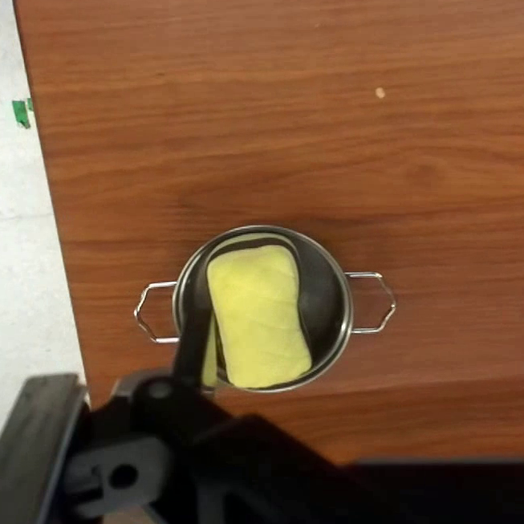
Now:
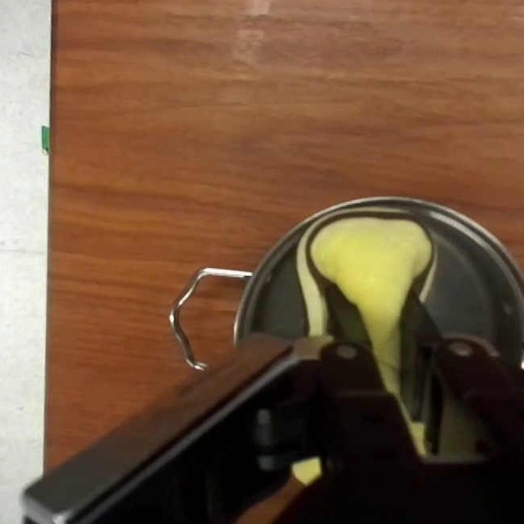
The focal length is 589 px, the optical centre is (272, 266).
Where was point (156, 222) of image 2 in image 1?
[137, 257]
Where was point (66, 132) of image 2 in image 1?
[68, 209]
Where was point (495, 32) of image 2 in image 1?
[328, 113]
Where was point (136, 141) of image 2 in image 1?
[114, 209]
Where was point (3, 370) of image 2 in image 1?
[26, 321]
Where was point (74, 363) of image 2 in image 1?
[102, 347]
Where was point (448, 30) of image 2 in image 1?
[298, 115]
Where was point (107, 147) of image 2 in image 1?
[97, 215]
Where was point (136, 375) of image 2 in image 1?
[143, 349]
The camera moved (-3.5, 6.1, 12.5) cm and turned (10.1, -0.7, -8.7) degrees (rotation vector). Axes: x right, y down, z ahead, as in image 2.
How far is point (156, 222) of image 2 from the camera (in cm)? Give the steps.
In image 1: (137, 257)
Lens distortion: small
Corrected for the turn = (137, 257) rotated by (-10.1, 0.7, 8.7) degrees = (138, 341)
Shift in y = 341 − 222 = 119 px
Pixels from centre = 341 − 266 = 75 px
Depth = (focal length × move down − pixels from centre × move ahead) / shift = (589 × 6.1 − 75 × 12.5) / 119 = (3592.9 − 937.5) / 119 = 2655.4 / 119 = 22.3 cm
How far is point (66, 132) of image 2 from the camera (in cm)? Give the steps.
In image 1: (68, 209)
Lens distortion: small
Corrected for the turn = (68, 209) rotated by (-10.1, 0.7, 8.7) degrees = (80, 283)
Shift in y = 283 − 132 = 151 px
Pixels from centre = 283 − 266 = 17 px
Depth = (focal length × move down − pixels from centre × move ahead) / shift = (589 × 6.1 − 17 × 12.5) / 151 = (3592.9 − 212.5) / 151 = 3380.4 / 151 = 22.4 cm
